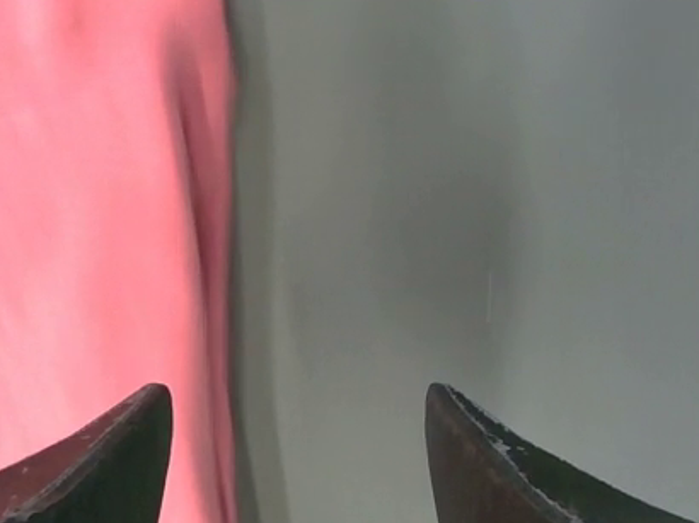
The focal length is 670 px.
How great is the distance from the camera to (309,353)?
0.663 ft

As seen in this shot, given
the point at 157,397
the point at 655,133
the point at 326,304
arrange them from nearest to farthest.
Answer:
1. the point at 157,397
2. the point at 655,133
3. the point at 326,304

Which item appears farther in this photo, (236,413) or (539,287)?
(236,413)

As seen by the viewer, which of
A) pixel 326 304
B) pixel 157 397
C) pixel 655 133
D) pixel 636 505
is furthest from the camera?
pixel 326 304

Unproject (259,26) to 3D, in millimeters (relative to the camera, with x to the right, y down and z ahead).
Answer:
(-25, -66, 190)

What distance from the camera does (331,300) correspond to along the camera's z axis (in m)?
0.198

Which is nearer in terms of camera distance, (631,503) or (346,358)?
(631,503)

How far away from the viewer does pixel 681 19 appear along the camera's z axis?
0.542 ft

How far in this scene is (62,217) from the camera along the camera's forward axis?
20.0 centimetres

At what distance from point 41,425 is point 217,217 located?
92mm

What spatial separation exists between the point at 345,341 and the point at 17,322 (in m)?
0.106

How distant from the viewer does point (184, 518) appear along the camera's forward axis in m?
0.203

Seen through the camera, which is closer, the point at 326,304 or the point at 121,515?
the point at 121,515

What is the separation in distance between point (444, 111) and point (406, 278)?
0.046m

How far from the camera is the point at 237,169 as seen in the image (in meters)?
0.198

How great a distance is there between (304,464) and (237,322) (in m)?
0.050

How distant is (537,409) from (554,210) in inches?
2.19

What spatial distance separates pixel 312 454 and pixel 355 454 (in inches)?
0.55

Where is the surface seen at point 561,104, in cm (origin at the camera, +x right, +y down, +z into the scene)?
(5.3, -3.9, 17.4)

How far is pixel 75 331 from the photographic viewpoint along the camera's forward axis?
20.3cm

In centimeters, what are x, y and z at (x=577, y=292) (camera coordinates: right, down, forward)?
(6.0, 0.8, 18.0)

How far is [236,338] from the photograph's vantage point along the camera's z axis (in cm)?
20.7

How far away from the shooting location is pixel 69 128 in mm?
199
